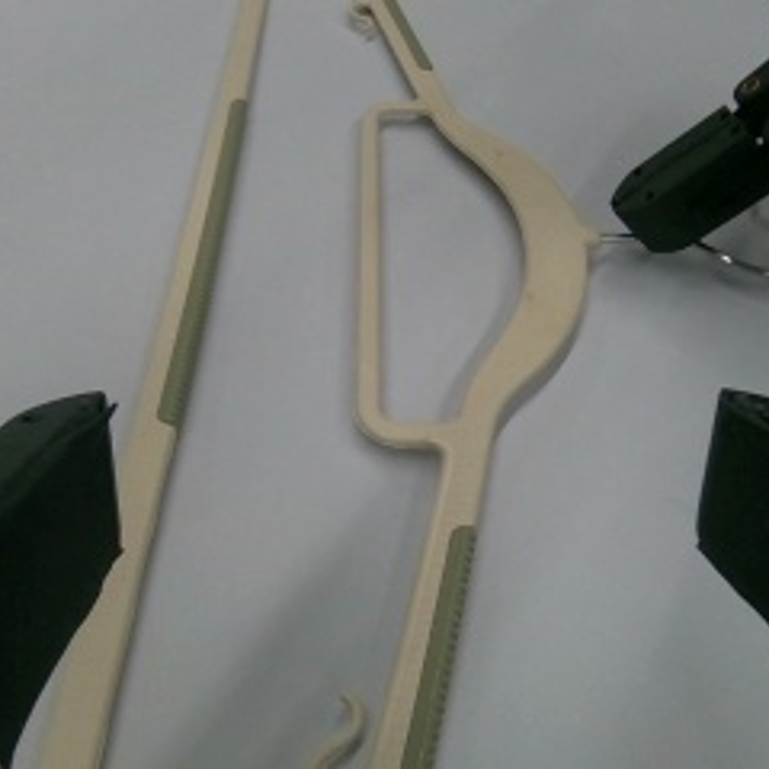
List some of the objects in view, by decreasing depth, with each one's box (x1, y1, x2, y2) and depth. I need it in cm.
beige plastic hanger: [352, 0, 599, 769], 22.1 cm
beige plastic hanger: [38, 0, 266, 769], 14.2 cm

